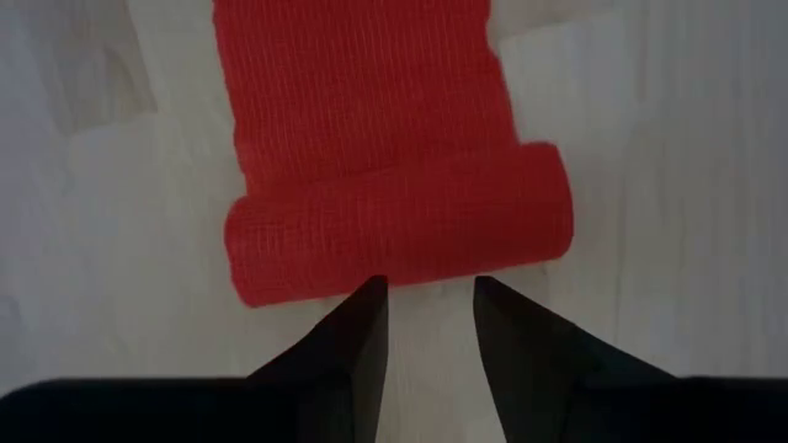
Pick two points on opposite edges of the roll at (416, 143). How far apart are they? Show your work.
Actual size ≈ 9.5 cm
Edge pixels: (237, 153), (517, 138)
Size in the image = √((517 − 237)² + (153 − 138)²) = 280 px
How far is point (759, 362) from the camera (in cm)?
13.6
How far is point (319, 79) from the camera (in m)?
0.13
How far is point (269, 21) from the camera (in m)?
0.13
